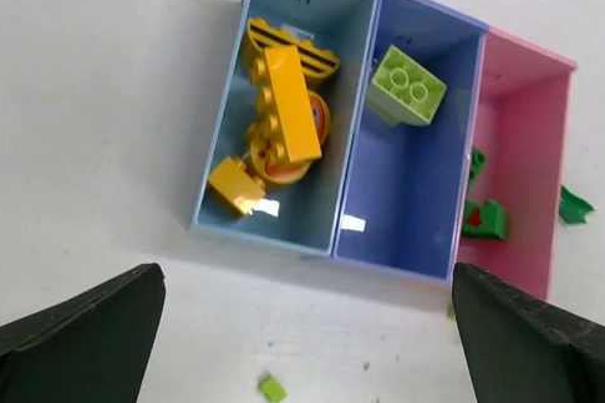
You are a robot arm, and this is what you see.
### Pushed sideways the short way to the frame's border, which border does the periwinkle bin @ [407, 171] hit, right or left?
Right

### Treated as a south-up map, would the yellow-orange lego @ [238, 189] lie to the north of the small lime brick @ [272, 388]?
No

